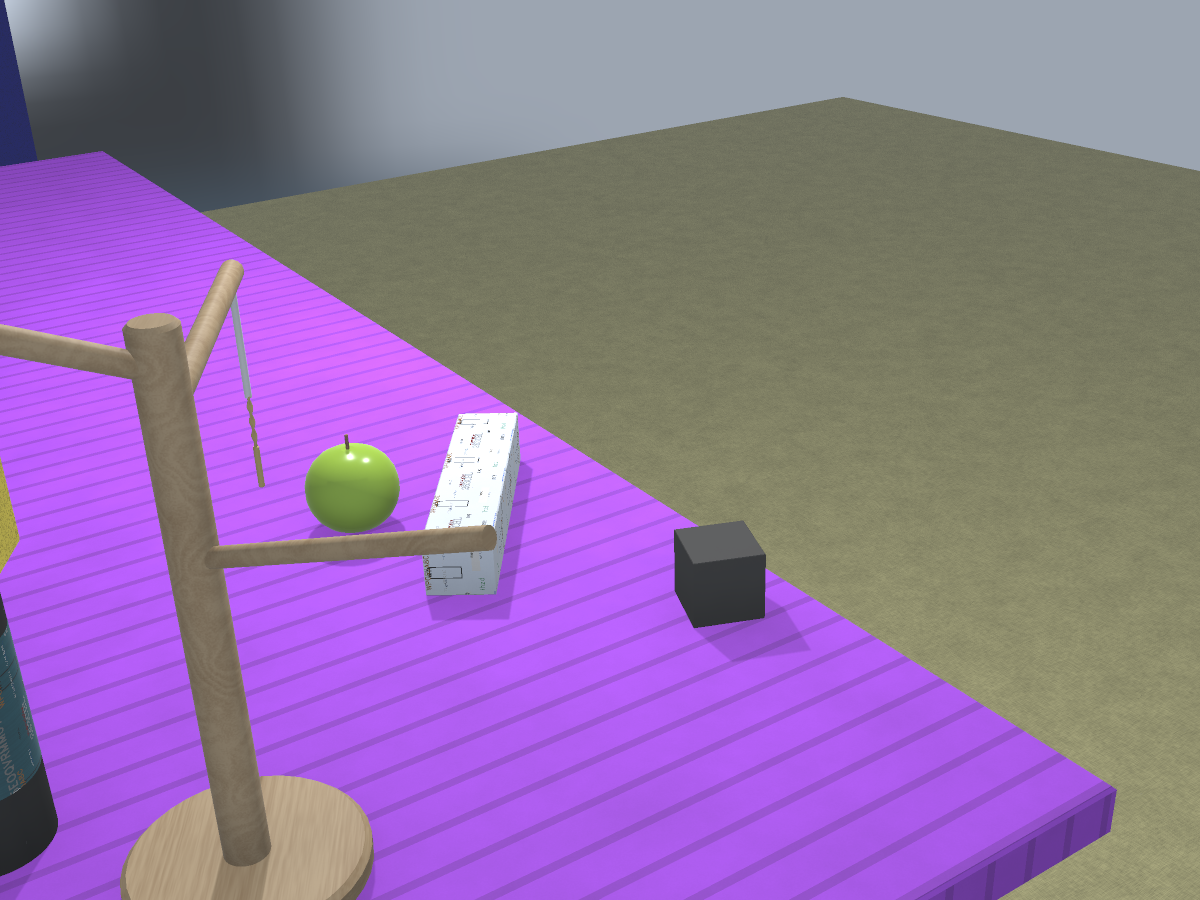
From where this photo was taken, how far away is the box at 474,501? around 884 mm
What is the distance between the camera and the spot at 229,844? around 616 mm
Say the depth of the block at 719,573. around 799 mm
How much distance lies between the box at 474,501 and the spot at 229,844, point to point? around 316 mm
